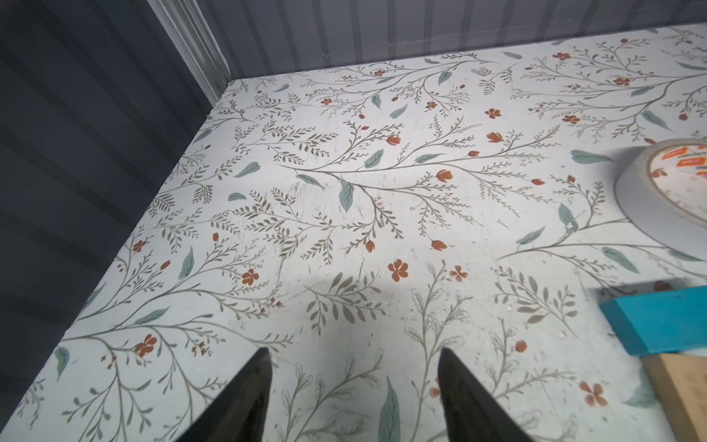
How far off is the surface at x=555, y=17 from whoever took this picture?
35.9 centimeters
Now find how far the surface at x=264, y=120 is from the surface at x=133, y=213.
20.0 centimeters
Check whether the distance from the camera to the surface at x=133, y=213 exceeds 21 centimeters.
yes
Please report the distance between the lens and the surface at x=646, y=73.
27.2 centimeters
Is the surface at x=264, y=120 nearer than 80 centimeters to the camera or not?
yes
